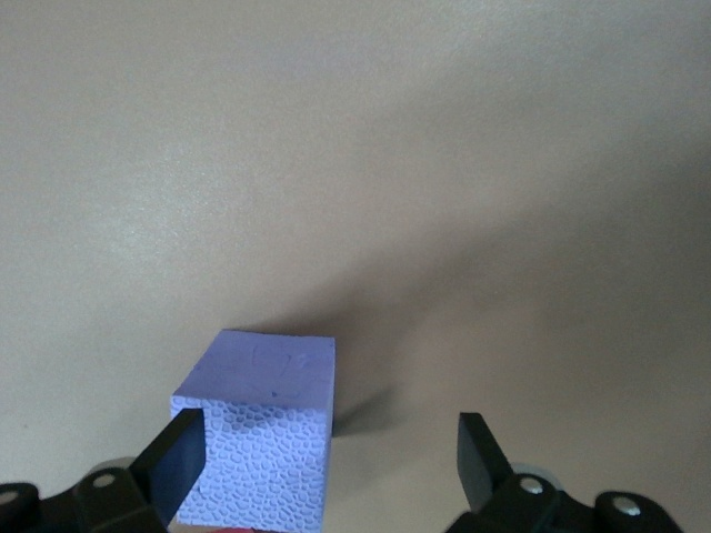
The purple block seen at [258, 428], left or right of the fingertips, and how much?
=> Left by 0.028 m.
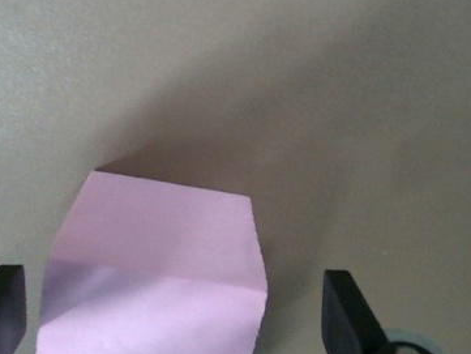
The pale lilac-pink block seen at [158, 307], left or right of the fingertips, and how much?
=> Left by 0.003 m.
